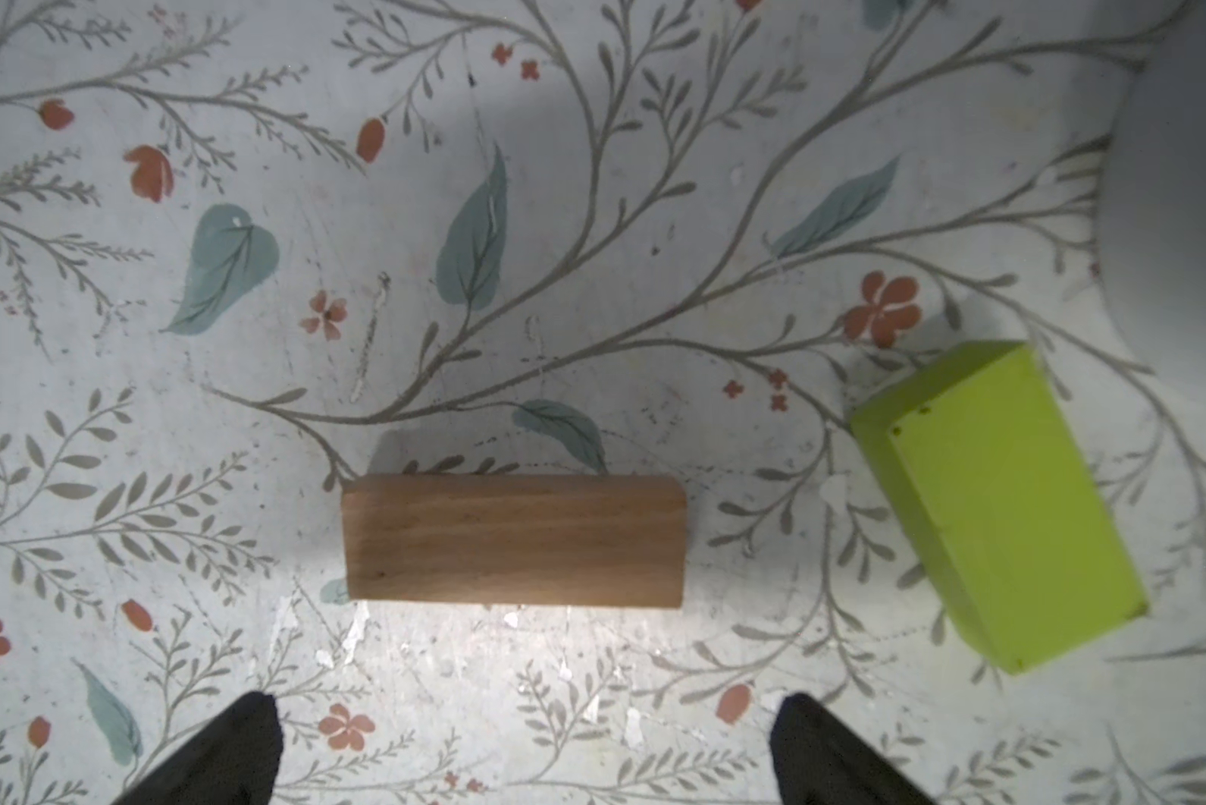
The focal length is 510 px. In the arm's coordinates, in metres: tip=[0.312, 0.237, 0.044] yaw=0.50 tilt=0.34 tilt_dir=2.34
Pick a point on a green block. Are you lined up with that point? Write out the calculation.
Green block: pixel (965, 438)
Spot straight below the gripper: (535, 621)
Gap right in the picture: about 0.086 m
Gap up in the picture: about 0.047 m
Picture right, in the arm's axes = (cos(yaw), sin(yaw)) = (cos(0.50), sin(0.50)) = (0.878, 0.479)
Picture up, in the arm's axes = (-sin(yaw), cos(yaw)) = (-0.479, 0.878)
Move = gap right * picture right + gap up * picture up = 0.086 * (0.878, 0.479) + 0.047 * (-0.479, 0.878) = (0.053, 0.082) m
Target = tip + move = (0.312, 0.237) + (0.053, 0.082) = (0.365, 0.319) m
Distance to move = sqrt(0.053^2 + 0.082^2) = 0.098 m
Lined up (within 0.02 m)? 0.098 >= 0.02, so no
